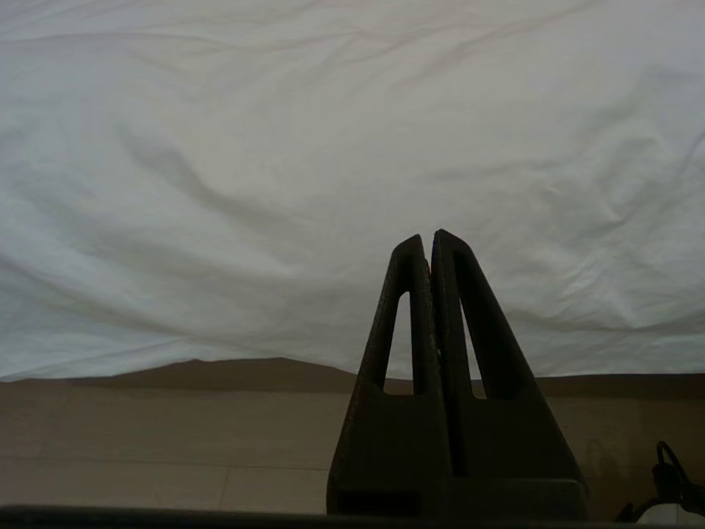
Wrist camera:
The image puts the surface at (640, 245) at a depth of 32.3 centimeters.
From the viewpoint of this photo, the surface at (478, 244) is 32.3 centimeters away.
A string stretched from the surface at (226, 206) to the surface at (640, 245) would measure 29.3 centimeters.
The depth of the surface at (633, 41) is 31.0 centimeters.
